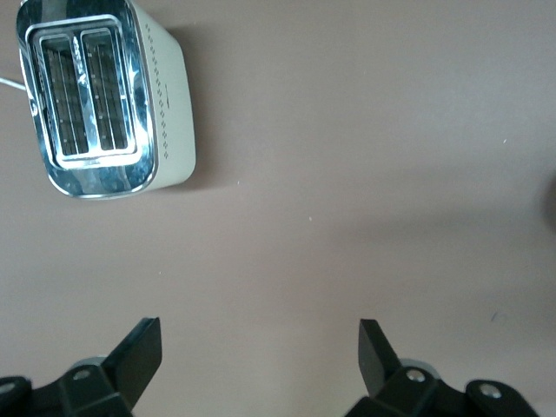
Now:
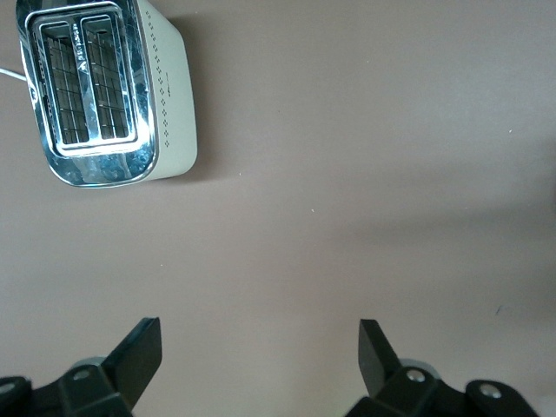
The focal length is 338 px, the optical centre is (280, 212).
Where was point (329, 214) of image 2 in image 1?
[327, 222]
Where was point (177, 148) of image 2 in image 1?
[176, 159]
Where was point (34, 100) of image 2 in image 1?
[33, 112]
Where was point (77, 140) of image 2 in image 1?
[77, 151]
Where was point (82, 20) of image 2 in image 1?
[82, 34]
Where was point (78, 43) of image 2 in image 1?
[78, 56]
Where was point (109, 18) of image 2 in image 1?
[108, 33]
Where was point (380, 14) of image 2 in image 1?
[377, 25]
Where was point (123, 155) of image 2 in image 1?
[123, 167]
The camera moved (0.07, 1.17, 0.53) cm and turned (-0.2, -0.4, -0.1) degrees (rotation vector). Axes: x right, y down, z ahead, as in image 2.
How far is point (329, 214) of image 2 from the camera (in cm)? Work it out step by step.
In image 1: (327, 222)
Lens distortion: small
With the camera's turn undone = (327, 222) rotated by (0.2, 0.4, 0.1) degrees = (329, 221)
Parallax in y = 221 - 214 = 7 px, too small to triangulate
Depth ≈ 57.6 cm
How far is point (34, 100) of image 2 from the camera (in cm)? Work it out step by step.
In image 1: (33, 112)
Lens distortion: small
With the camera's turn undone = (33, 112) rotated by (0.2, 0.4, 0.1) degrees = (37, 111)
Parallax in y = 111 - 100 = 11 px
Pixels from centre = 111 - 212 = -101 px
Depth = (focal length · move down - pixels from centre · move ahead) / parallax = (338 · 1.17 - (-101) · 0.53) / 11 = (395.46 - (-53.53)) / 11 = 448.99 / 11 = 40.8 cm
